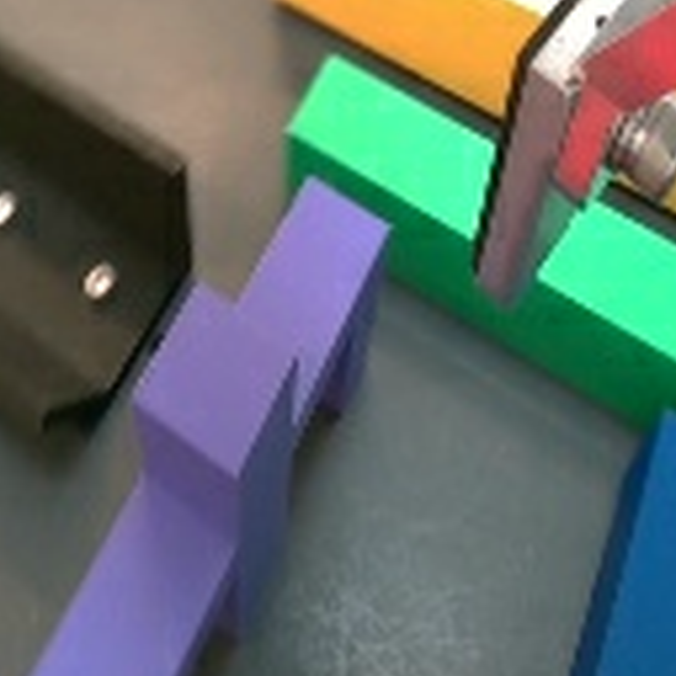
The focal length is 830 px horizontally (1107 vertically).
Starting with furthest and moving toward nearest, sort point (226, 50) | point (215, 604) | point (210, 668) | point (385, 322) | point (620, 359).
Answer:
point (226, 50), point (385, 322), point (620, 359), point (210, 668), point (215, 604)

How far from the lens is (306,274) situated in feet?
0.837

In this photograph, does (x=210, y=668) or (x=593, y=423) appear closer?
(x=210, y=668)

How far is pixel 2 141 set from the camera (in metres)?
0.338

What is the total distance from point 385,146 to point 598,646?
0.149 meters

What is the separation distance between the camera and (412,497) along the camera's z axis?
0.992 feet

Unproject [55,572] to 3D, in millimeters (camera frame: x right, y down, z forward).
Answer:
(-95, 59, 280)

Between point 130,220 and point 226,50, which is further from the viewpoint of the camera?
point 226,50

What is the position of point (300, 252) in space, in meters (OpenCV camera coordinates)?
(-0.012, -0.020, 0.258)

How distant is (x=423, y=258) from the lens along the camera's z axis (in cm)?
32.3

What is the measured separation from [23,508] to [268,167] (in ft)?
0.475

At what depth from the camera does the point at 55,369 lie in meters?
0.294

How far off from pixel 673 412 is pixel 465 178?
9.4 cm

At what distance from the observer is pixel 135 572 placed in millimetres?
215

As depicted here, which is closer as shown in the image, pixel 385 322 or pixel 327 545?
pixel 327 545

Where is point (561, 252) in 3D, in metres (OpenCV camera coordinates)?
(0.080, -0.024, 0.305)

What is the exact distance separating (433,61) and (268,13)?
8.3cm

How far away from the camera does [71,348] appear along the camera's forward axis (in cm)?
30.7

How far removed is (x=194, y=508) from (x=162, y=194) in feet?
0.368

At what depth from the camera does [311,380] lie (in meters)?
0.241

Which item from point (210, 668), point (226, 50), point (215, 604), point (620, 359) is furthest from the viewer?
point (226, 50)

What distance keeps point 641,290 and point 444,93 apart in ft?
0.397

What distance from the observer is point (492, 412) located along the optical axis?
318mm
